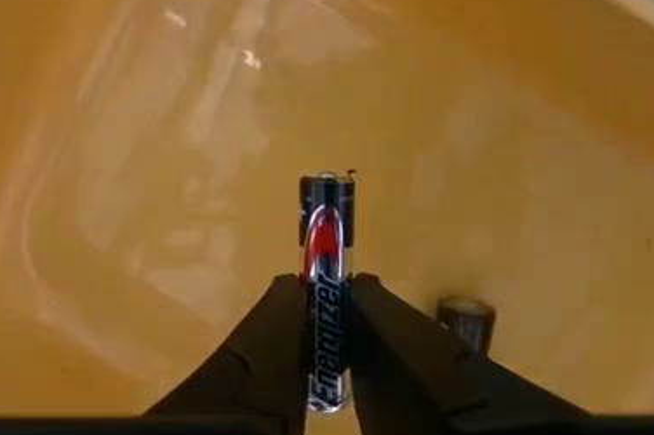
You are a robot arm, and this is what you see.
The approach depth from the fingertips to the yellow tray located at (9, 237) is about 37 millimeters.
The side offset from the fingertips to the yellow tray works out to 79 millimeters to the left.
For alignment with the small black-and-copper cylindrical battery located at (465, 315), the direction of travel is right.
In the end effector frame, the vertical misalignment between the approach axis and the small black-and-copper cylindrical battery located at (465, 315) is 18 millimeters down.
